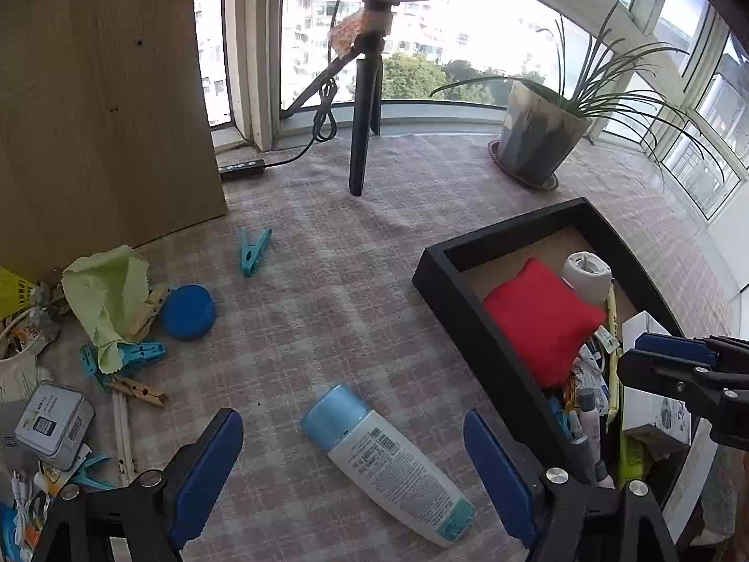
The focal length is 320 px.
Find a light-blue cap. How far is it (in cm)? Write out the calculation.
Position in the image: (336, 417)
Edges: (318, 401), (349, 432)
Size in the image = sqrt((349 - 318)^2 + (432 - 401)^2) = 44 px
Actual size: about 3.0 cm
Distance from the camera = focal length * actual size / size in the image = 320 * 3.0 / 44 = 21.8 cm
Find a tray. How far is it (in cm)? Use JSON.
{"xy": [462, 303], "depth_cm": 24.2}
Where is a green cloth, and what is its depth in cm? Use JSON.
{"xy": [101, 293], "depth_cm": 21.2}
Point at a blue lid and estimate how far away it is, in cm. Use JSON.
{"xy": [187, 312], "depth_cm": 24.1}
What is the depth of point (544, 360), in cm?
23.5
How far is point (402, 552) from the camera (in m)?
0.189
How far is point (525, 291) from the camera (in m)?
0.262
